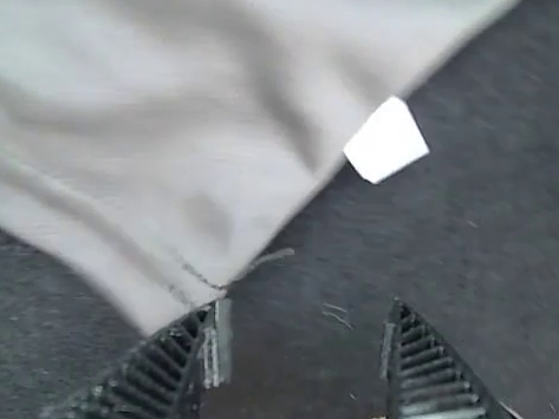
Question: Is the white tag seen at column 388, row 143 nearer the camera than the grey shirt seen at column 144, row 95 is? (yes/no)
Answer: no

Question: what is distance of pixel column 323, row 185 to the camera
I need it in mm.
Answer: approx. 181 millimeters

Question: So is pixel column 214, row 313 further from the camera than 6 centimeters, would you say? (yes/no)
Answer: yes

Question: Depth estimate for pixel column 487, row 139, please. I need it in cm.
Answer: approx. 18.2 centimeters

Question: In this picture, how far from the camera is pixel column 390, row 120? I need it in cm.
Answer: approx. 17.5 centimeters

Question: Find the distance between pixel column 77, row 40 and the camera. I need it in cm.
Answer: approx. 14.3 centimeters

